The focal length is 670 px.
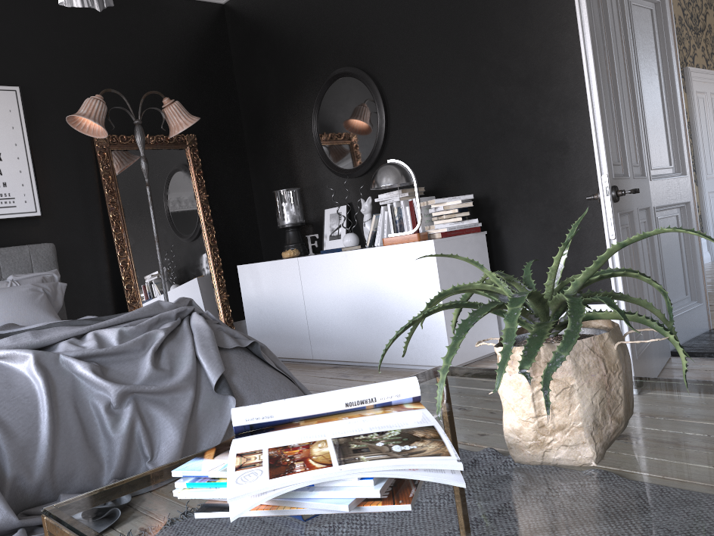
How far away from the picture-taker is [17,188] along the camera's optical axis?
17.7 feet

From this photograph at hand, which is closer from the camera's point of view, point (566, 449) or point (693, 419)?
point (566, 449)

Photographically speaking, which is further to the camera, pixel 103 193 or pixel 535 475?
pixel 103 193

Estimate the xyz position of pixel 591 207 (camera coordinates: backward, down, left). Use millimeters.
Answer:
(-4206, -382, -1473)

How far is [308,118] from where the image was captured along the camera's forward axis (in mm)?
6116

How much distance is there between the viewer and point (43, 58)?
5634mm

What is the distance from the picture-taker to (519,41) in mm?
4424

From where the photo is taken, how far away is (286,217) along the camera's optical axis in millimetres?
6105

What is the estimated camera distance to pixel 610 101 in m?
3.33

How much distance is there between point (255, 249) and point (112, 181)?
160 cm

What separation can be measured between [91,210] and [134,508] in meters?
5.15

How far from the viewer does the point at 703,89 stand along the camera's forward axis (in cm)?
899

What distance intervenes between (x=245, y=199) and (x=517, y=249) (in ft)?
10.5

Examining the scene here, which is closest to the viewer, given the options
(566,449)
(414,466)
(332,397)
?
(414,466)

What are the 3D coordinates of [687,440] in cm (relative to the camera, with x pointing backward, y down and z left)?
(-105, 27, -52)

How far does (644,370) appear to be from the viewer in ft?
10.8

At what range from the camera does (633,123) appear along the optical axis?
374cm

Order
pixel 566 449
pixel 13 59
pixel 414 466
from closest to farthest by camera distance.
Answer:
pixel 414 466, pixel 566 449, pixel 13 59

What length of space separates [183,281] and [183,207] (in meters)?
0.70

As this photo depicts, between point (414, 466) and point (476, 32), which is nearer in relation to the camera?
point (414, 466)

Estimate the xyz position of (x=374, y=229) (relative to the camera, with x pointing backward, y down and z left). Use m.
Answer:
(-5.16, -0.30, -0.13)

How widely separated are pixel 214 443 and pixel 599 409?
2.49 meters

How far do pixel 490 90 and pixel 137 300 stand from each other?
3.44 m
